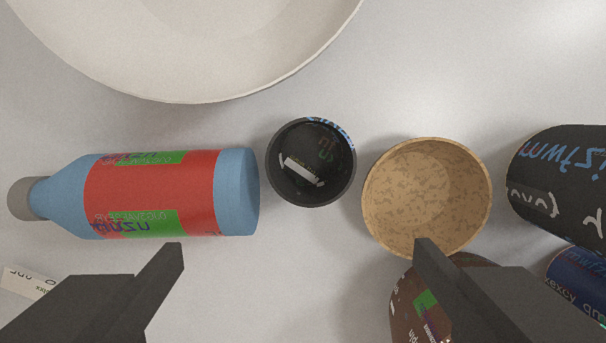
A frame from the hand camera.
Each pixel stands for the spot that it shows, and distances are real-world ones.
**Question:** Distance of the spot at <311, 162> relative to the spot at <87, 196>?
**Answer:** 137 millimetres.

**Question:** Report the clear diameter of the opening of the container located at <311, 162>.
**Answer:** 48 millimetres.

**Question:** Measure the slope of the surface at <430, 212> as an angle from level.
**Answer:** 0 deg.

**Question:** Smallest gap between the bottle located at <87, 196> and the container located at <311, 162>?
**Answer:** 14 millimetres.

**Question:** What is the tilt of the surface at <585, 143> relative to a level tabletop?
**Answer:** 90 deg.

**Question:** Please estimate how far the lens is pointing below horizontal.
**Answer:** 79 deg.

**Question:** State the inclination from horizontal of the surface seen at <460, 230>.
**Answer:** 74 deg.

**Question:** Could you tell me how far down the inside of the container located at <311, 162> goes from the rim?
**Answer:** 43 millimetres.

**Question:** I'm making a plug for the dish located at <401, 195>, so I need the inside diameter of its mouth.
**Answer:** 77 millimetres.

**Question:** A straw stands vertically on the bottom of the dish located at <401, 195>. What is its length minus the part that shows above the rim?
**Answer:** 29 millimetres.

